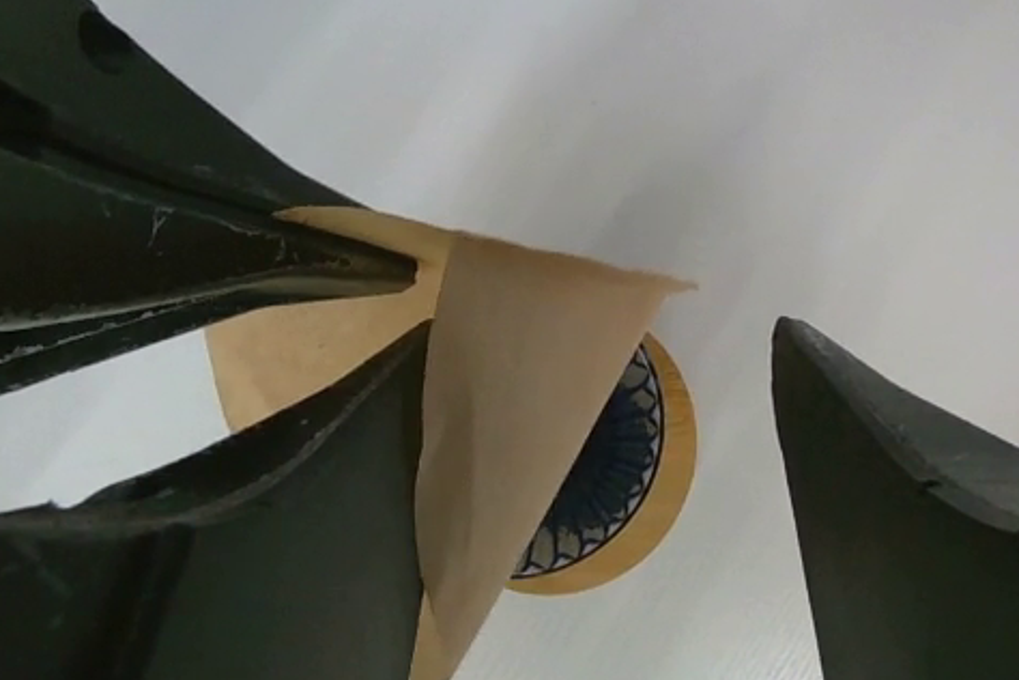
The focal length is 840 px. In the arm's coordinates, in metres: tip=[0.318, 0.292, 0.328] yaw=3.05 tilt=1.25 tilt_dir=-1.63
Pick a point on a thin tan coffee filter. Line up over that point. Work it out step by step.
Thin tan coffee filter: pixel (501, 414)
Spot straight below the gripper: (647, 437)
Error right in the image ≈ -0.021 m
Error up in the image ≈ -0.013 m, after correcting for the viewing angle (in raw pixels, the point is above the landing spot)
Image right, in the arm's axes = (cos(yaw), sin(yaw)) = (cos(3.05), sin(3.05)) = (-0.996, 0.091)
Image up, in the arm's axes = (-sin(yaw), cos(yaw)) = (-0.091, -0.996)
Move = error right × image right + error up × image up = -0.021 × (-0.996, 0.091) + (-0.013) × (-0.091, -0.996) = (0.022, 0.011) m
New position = tip + move = (0.318, 0.292) + (0.022, 0.011) = (0.340, 0.303) m
Length of the move = √(0.022² + 0.011²) = 0.025 m
Lined up already (within 0.02 m)? 0.025 ≥ 0.02, so no
